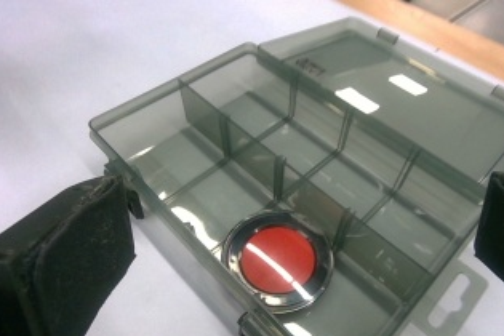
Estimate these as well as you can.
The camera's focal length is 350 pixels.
Question: How wide is the red disc where the fingers would close on it? Answer in m. Roughly is fine.
Answer: 0.04

Question: Along the viewing direction, how far away is the red disc? Answer in m. Roughly is fine.
Answer: 0.19

